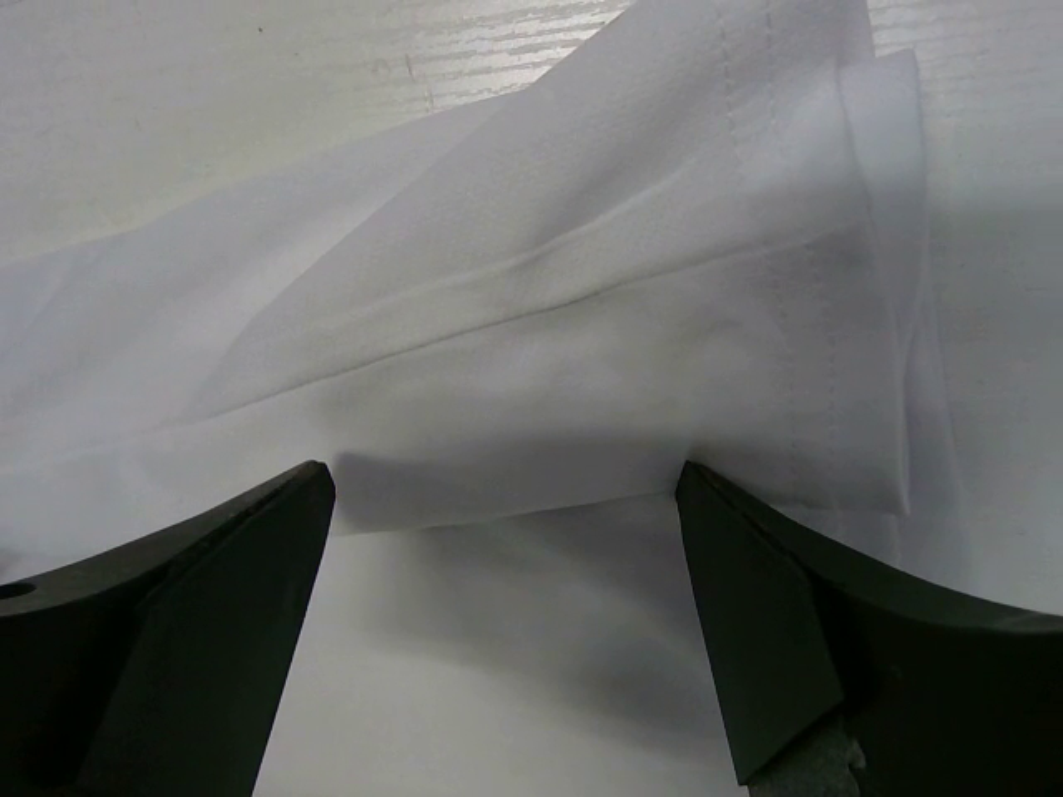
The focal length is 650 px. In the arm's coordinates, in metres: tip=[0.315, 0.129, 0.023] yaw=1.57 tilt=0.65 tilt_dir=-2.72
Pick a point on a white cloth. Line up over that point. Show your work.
White cloth: pixel (595, 278)
Where the gripper would land: (517, 466)
Gap right in the picture ~ 0.018 m
Gap up in the picture ~ 0.046 m
Picture right, in the arm's axes = (cos(yaw), sin(yaw)) = (cos(1.57), sin(1.57)) = (0.001, 1.000)
Picture up, in the arm's axes = (-sin(yaw), cos(yaw)) = (-1.000, 0.001)
Move = gap right * picture right + gap up * picture up = 0.018 * (0.001, 1.000) + 0.046 * (-1.000, 0.001) = (-0.046, 0.018) m
New position = tip + move = (0.315, 0.129) + (-0.046, 0.018) = (0.269, 0.147) m
Length of the move = sqrt((-0.046)**2 + 0.018**2) = 0.049 m
Already lined up (within 0.02 m)? 0.049 >= 0.02, so no
